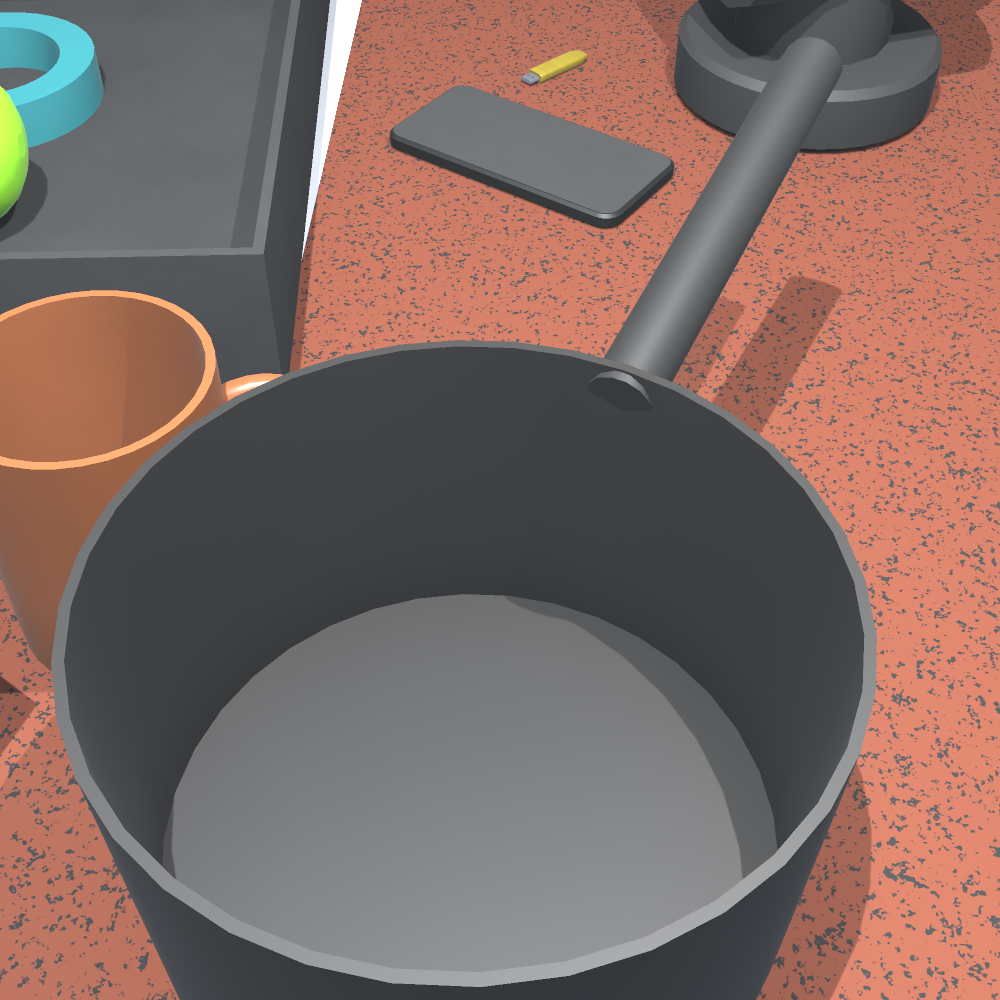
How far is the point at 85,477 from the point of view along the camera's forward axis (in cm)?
37.3

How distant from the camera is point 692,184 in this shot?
666mm

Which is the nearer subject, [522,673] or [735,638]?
[735,638]

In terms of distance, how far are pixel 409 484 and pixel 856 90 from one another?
0.376 meters

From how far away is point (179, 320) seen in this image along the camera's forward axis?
42.0 centimetres

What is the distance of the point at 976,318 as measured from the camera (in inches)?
23.21

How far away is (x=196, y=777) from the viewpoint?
1.362ft

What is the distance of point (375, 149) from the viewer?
688mm

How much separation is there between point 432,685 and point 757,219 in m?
0.188

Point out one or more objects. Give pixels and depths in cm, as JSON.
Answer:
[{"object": "plug", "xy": [555, 67], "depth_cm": 74.0}, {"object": "pot", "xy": [479, 660], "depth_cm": 44.8}]

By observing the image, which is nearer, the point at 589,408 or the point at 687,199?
the point at 589,408

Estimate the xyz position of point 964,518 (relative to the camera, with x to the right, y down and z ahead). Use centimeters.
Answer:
(17.8, 0.7, 50.2)

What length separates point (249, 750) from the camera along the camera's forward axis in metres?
0.422

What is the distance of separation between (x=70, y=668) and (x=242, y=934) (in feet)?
0.285

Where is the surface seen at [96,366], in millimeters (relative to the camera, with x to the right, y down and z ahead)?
(-138, -45, 446)

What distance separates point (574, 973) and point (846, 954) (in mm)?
155

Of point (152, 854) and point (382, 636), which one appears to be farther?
point (382, 636)

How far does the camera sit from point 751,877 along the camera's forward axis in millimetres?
271
